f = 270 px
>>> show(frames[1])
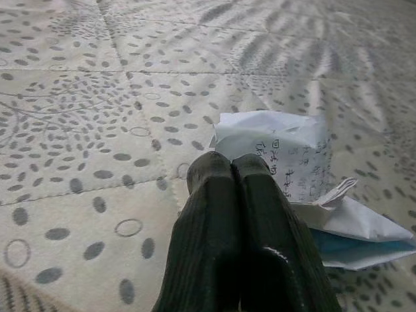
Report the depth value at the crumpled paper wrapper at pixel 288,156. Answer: 134 mm
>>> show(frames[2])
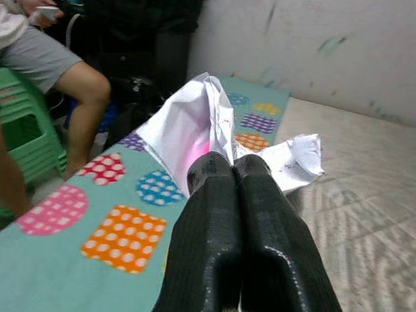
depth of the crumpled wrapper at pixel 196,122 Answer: 133 mm
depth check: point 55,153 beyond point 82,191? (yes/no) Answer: yes
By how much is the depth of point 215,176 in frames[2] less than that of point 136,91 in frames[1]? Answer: 101 mm
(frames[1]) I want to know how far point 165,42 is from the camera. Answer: 243 mm
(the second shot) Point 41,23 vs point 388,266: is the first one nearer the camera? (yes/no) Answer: no
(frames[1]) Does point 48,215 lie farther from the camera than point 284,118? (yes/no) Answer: no
